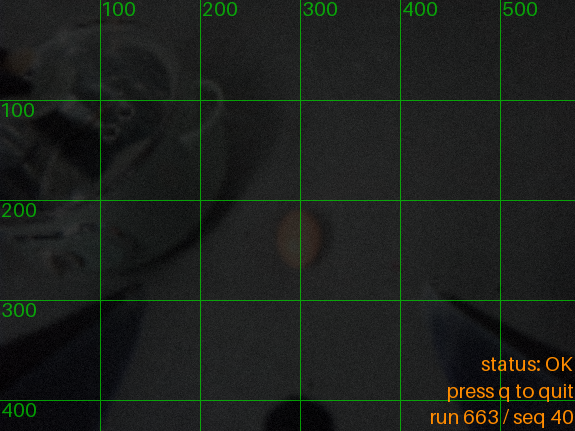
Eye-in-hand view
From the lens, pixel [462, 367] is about 109 millimetres away.
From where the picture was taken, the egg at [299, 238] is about 379 millimetres away.
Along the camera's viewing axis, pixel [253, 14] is 595 millimetres out.
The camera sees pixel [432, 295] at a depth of 130 millimetres.
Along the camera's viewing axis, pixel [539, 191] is 383 millimetres out.
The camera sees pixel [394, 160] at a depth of 433 millimetres.
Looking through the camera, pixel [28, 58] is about 335 millimetres away.
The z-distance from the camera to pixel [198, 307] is 408 millimetres.
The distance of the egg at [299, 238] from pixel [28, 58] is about 274 millimetres.
